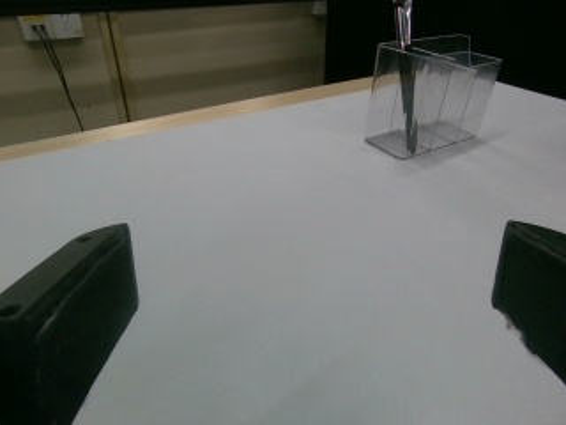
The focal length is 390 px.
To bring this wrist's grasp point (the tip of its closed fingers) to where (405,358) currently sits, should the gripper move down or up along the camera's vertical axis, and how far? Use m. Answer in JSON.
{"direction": "down", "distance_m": 0.068}

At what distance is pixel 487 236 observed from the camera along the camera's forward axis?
28.9 centimetres

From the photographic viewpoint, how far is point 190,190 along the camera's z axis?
0.327 meters

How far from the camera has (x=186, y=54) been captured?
148.7 cm

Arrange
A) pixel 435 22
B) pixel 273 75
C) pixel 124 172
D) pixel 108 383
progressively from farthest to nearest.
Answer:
pixel 273 75, pixel 435 22, pixel 124 172, pixel 108 383

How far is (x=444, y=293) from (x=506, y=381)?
0.197 feet

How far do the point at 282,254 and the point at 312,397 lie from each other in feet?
0.338

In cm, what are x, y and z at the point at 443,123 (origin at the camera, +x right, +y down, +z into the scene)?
(16.2, -9.1, 39.1)

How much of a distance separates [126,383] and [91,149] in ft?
0.907

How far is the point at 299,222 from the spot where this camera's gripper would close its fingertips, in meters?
0.182

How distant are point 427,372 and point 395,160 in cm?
23.9

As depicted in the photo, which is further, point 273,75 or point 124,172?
point 273,75

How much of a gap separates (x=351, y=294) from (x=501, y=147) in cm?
29.5

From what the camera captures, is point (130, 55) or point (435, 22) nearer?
point (435, 22)

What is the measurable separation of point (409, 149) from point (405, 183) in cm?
5.2

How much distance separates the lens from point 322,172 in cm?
36.0

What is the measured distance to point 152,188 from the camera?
0.328 metres

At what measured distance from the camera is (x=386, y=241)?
0.279 m

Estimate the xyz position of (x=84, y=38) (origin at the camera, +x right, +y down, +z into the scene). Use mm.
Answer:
(-663, -581, 1259)

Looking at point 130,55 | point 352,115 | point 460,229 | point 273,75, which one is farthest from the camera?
point 273,75

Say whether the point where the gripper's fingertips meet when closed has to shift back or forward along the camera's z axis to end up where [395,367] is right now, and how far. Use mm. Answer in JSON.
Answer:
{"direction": "forward", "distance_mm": 81}

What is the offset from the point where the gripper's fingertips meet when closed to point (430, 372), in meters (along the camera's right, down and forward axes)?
(0.067, 0.073, 0.080)

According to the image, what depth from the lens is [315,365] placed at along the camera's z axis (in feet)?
0.637

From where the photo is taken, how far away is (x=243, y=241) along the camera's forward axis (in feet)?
0.895

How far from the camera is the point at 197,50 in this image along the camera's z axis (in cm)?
150.3

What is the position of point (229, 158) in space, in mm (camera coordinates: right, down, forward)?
(-53, -53, 379)

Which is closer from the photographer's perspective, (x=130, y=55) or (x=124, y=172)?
(x=124, y=172)
